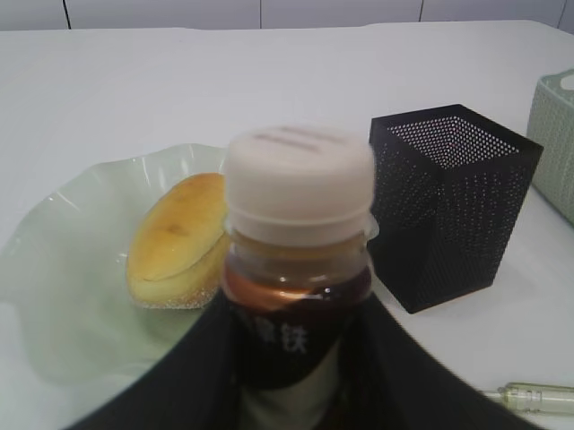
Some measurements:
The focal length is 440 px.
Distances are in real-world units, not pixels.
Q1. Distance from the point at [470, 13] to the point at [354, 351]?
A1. Approx. 1172 mm.

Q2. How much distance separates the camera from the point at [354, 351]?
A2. Approx. 97 mm.

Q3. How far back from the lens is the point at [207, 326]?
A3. Approx. 93 mm.

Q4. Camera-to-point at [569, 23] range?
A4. Approx. 1104 mm.

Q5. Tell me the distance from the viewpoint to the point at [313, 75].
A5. Approx. 677 mm.

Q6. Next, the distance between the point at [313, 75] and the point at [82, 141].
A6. Approx. 352 mm.

